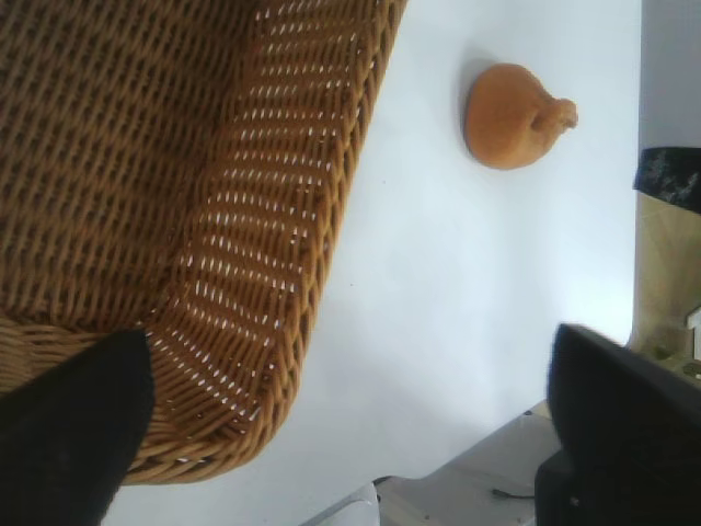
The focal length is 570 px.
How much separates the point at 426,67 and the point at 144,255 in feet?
0.827

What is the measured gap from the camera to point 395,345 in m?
0.426

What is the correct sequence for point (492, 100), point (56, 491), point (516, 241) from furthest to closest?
point (516, 241) → point (492, 100) → point (56, 491)

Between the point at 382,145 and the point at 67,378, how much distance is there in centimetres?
32.2

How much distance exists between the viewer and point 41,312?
0.241 metres

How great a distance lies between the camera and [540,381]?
57.4 cm

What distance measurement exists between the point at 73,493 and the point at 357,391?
32.0cm

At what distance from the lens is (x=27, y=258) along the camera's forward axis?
0.236 meters

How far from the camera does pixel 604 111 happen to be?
60.4cm

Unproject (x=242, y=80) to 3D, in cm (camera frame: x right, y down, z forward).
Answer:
(-5.9, -8.6, 28.9)

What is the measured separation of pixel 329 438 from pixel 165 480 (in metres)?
0.204

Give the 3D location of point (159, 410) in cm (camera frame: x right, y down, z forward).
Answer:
(-7.6, 6.2, 21.8)

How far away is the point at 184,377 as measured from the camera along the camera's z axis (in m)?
0.240

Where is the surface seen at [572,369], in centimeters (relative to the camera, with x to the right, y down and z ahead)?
(4.3, 2.4, 11.3)

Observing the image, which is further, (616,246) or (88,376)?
(616,246)

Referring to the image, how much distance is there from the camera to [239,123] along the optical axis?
0.933 ft

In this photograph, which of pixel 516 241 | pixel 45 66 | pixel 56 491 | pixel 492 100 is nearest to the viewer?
pixel 56 491

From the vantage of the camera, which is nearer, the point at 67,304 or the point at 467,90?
the point at 67,304

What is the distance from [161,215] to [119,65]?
69 millimetres

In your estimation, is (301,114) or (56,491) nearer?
(56,491)

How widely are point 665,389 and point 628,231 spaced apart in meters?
0.645

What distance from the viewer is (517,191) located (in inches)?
20.19

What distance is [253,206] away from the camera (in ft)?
0.868
